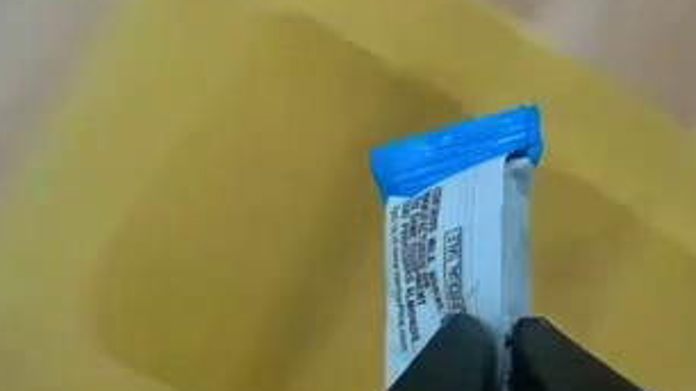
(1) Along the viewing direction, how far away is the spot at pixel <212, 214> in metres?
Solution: approximately 0.21 metres
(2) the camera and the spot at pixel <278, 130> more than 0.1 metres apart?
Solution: yes
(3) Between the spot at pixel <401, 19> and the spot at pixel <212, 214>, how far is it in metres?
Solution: approximately 0.08 metres
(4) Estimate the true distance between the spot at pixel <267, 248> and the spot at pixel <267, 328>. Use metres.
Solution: approximately 0.02 metres
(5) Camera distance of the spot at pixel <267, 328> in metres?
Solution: approximately 0.21 metres
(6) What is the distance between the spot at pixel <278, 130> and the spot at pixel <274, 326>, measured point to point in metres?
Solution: approximately 0.06 metres
